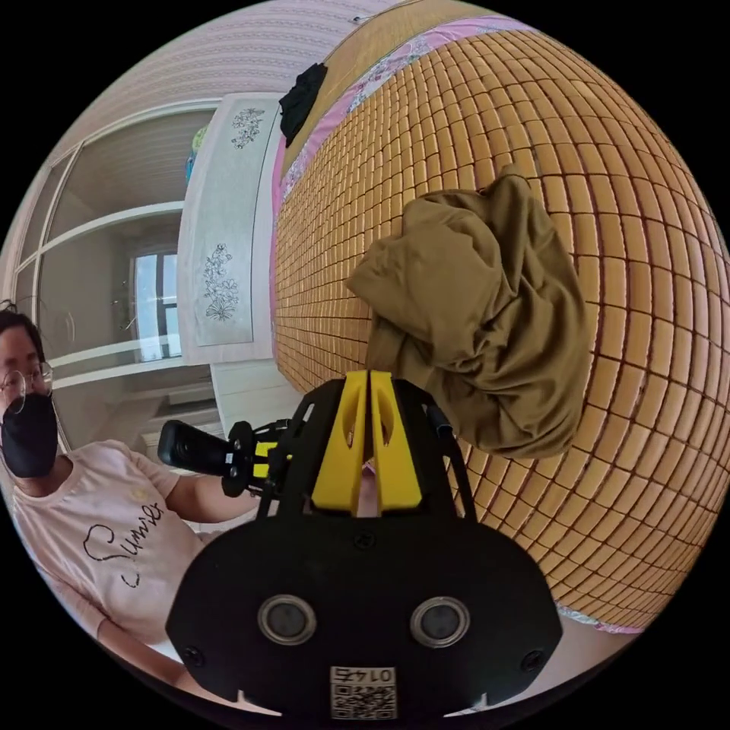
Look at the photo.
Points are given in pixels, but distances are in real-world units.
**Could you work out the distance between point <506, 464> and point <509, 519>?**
7.0 cm

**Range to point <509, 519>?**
16.8 cm

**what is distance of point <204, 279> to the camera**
91.4 cm

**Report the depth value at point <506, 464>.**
17.7 cm

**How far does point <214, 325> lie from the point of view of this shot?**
101.9 cm

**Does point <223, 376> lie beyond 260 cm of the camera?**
Nope

